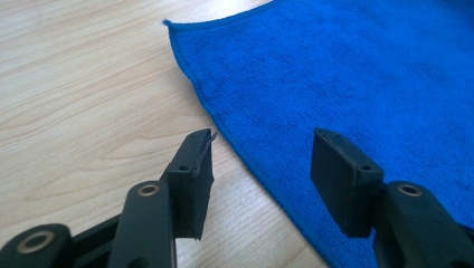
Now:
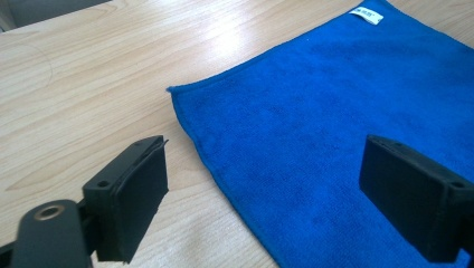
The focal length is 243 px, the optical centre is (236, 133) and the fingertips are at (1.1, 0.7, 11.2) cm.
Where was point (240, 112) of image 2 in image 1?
[244, 59]
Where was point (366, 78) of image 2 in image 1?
[382, 29]
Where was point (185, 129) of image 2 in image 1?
[183, 70]
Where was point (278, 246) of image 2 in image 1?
[286, 192]
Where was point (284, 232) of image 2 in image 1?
[292, 178]
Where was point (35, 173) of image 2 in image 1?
[19, 116]
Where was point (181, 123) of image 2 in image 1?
[179, 63]
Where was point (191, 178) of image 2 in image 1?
[190, 123]
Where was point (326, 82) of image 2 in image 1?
[339, 32]
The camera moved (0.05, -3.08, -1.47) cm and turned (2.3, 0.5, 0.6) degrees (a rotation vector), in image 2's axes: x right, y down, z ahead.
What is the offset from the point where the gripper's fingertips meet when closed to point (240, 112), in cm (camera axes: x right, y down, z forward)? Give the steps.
Match in image 1: (244, 59)
Lens distortion: small
With the camera's turn undone = (244, 59) rotated by (-2.3, -0.5, -0.6) degrees = (241, 69)
Disparity in y = 69 - 112 = -43 px
Pixels from centre = 69 - 133 = -64 px
Depth = (focal length · move down - pixels from centre · move ahead) / disparity = (243 · (-3.08) - (-64) · (-1.47)) / (-43) = (-748.44 - 94.08) / (-43) = -842.52 / (-43) = 19.6 cm
Right of the camera = (x - centre x) · depth / focal length = (240 - 236) · 19.6 / 243 = 0.3 cm
Down from the camera = (y - centre y) · depth / focal length = (112 - 133) · 19.6 / 243 = -1.7 cm
From the fingertips = (right, down, depth) - fingertips = (0.3, -1.7, 19.6) - (1.1, 0.7, 11.2) = (-0.8, -2.4, 8.4) cm
Would the fingertips close on that exact spot? no
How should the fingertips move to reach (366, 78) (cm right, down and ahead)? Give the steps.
Match in image 1: (382, 29)
Lens distortion: small
With the camera's turn undone = (382, 29) rotated by (-2.3, -0.5, -0.6) degrees = (376, 39)
Disparity in y = 39 - 78 = -39 px
Pixels from centre = 39 - 133 = -94 px
Depth = (focal length · move down - pixels from centre · move ahead) / disparity = (243 · (-3.08) - (-94) · (-1.47)) / (-39) = (-748.44 - 138.18) / (-39) = -886.62 / (-39) = 22.7 cm
Right of the camera = (x - centre x) · depth / focal length = (366 - 236) · 22.7 / 243 = 12.1 cm
Down from the camera = (y - centre y) · depth / focal length = (78 - 133) · 22.7 / 243 = -5.1 cm
From the fingertips = (right, down, depth) - fingertips = (12.1, -5.1, 22.7) - (1.1, 0.7, 11.2) = (11.0, -5.8, 11.5) cm
Would the fingertips close on that exact spot? no
